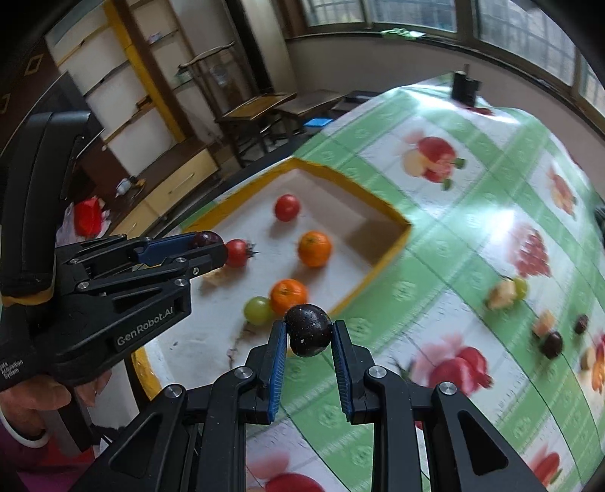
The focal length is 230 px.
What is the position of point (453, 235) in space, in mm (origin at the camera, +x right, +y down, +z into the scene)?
(170, -37, 225)

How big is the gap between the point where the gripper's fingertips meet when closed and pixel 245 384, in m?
0.06

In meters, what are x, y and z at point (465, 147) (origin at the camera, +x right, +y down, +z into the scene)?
(0.234, -0.175, 0.245)

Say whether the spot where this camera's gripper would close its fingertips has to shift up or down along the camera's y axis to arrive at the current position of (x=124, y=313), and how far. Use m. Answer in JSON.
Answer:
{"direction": "up", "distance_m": 0.019}

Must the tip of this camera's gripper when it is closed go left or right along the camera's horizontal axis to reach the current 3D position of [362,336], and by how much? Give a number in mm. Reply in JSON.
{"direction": "right", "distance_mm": 51}

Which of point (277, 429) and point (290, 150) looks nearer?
point (277, 429)

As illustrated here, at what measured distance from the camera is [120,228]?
1.31 metres

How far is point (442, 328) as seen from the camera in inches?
7.24

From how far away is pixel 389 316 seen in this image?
203mm

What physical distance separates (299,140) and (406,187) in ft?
0.70

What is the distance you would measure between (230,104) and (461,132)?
64.23 inches

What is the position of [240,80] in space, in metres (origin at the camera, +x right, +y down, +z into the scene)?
(-0.462, -1.363, 1.237)

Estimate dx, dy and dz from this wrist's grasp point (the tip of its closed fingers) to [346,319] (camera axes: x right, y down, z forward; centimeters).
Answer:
(3.8, 1.1, 8.2)

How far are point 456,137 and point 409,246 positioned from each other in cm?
20.6

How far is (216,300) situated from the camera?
248mm

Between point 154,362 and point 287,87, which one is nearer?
point 154,362

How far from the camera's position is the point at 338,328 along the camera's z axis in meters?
0.11

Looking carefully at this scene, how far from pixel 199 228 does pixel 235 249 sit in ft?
0.23

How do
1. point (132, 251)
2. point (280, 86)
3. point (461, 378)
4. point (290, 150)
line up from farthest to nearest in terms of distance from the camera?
point (280, 86)
point (290, 150)
point (461, 378)
point (132, 251)

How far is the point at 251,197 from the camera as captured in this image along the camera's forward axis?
28.8 cm

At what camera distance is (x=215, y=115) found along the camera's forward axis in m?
1.26

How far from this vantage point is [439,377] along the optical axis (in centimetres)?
16.3

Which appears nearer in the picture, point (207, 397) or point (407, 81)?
point (207, 397)

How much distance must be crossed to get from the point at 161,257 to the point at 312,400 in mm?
170

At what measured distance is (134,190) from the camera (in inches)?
55.06

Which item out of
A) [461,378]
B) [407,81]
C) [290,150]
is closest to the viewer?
[461,378]

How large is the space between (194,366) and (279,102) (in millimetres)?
1496
